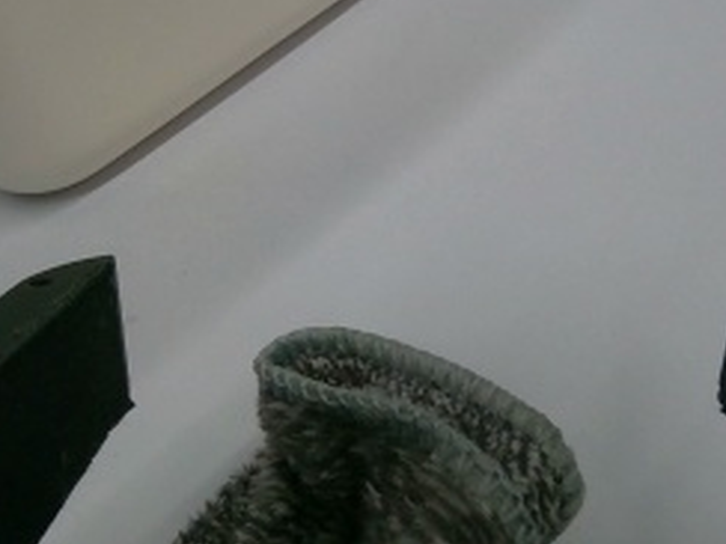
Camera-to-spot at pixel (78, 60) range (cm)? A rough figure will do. 20cm.
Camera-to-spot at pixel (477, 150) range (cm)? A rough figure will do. 22cm.
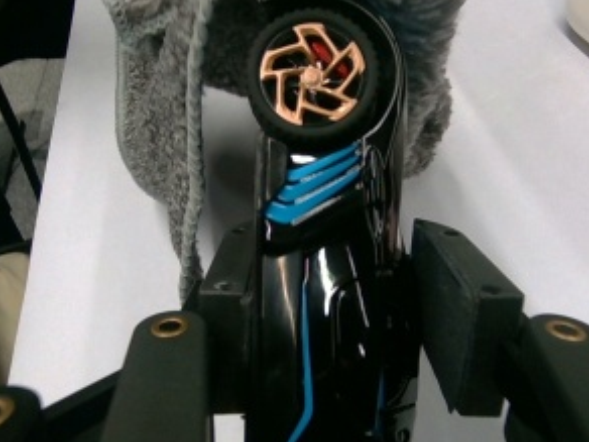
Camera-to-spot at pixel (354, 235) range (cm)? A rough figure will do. 8cm.
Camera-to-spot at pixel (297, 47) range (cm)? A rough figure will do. 8cm.
